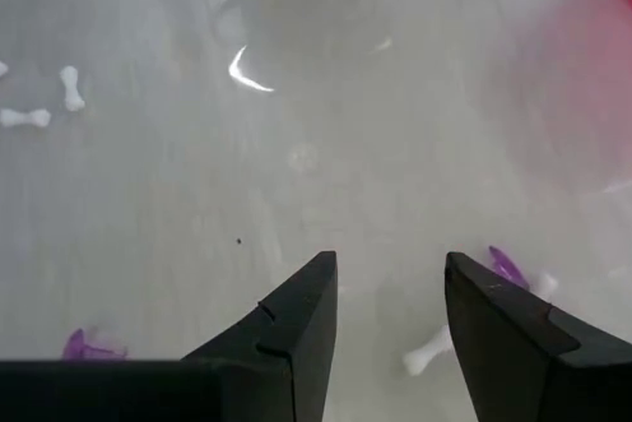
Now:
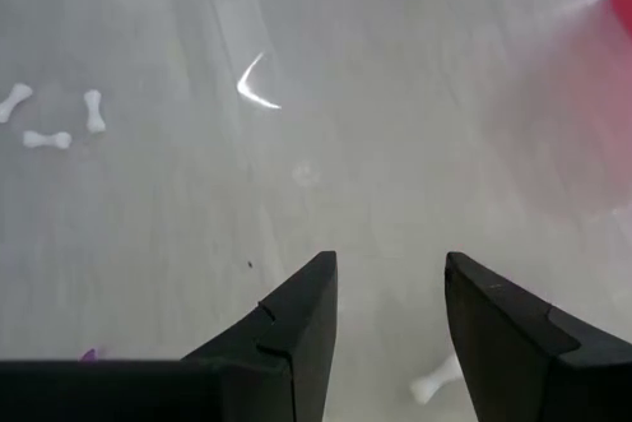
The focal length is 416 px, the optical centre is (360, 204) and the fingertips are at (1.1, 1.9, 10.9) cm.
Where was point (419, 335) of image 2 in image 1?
[414, 312]
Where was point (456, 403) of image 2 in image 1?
[449, 374]
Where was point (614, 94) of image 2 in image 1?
[609, 61]
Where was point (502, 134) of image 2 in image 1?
[496, 107]
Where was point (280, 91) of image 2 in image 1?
[272, 73]
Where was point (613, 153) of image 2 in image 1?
[609, 123]
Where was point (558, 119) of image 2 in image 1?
[553, 89]
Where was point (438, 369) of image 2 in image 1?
[431, 341]
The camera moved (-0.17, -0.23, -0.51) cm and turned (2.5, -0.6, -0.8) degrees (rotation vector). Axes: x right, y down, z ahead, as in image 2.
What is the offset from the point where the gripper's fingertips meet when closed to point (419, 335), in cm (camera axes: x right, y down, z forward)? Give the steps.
Match in image 1: (414, 312)
Lens distortion: small
With the camera's turn undone = (414, 312) rotated by (-2.5, 0.6, 0.8) degrees = (417, 333)
Disparity in x = 417 - 419 = -2 px, too small to triangulate
Estimated depth ≈ 18.1 cm
Right of the camera = (x - centre x) · depth / focal length = (419 - 360) · 18.1 / 416 = 2.6 cm
Down from the camera = (y - centre y) · depth / focal length = (335 - 204) · 18.1 / 416 = 5.7 cm
From the fingertips = (right, down, depth) - fingertips = (2.6, 5.7, 18.1) - (1.1, 1.9, 10.9) = (1.5, 3.8, 7.2) cm
If I closed now, would that point be between the fingertips? no
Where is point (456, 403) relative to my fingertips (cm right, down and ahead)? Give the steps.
Match in image 1: (449, 374)
Lens distortion: small
With the camera's turn undone = (449, 374) rotated by (-2.5, 0.6, 0.8) degrees = (453, 397)
Disparity in y = 397 - 403 = -6 px, too small to triangulate
Estimated depth ≈ 17.2 cm
Right of the camera = (x - centre x) · depth / focal length = (456 - 360) · 17.2 / 416 = 4.0 cm
Down from the camera = (y - centre y) · depth / focal length = (403 - 204) · 17.2 / 416 = 8.2 cm
From the fingertips = (right, down, depth) - fingertips = (4.0, 8.2, 17.2) - (1.1, 1.9, 10.9) = (2.9, 6.3, 6.3) cm
If I closed now, would that point be between the fingertips? no
